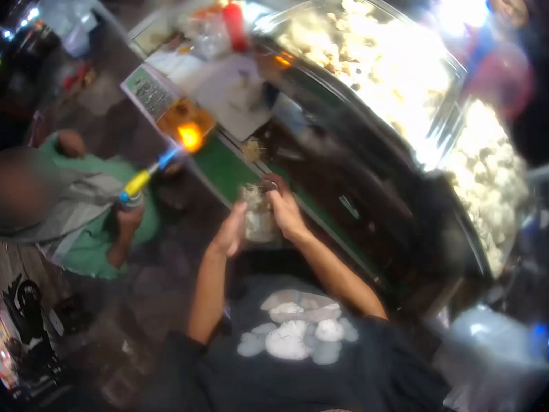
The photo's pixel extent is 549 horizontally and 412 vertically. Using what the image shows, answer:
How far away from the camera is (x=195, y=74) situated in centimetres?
64.2

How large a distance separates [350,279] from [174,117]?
73.5 centimetres

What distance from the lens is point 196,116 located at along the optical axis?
604 mm

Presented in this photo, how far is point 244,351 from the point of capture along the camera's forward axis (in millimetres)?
239

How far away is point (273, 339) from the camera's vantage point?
0.268 metres

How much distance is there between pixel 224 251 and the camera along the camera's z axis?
1.468 feet

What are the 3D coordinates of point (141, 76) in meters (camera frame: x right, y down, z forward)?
(-0.589, -0.576, 0.661)

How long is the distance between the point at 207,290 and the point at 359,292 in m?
0.323

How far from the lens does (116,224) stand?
1.721 ft

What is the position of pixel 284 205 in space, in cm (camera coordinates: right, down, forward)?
(2.0, -0.1, 42.5)

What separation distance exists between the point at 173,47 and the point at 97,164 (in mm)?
610

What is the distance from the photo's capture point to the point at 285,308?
37.1 cm

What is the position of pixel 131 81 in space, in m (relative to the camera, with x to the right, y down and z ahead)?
(-0.636, -0.552, 0.653)

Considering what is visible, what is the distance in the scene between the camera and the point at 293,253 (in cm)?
57.3

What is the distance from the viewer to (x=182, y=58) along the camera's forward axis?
662 mm

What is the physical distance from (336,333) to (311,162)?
45.7 cm

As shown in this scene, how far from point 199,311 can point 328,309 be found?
0.269 metres
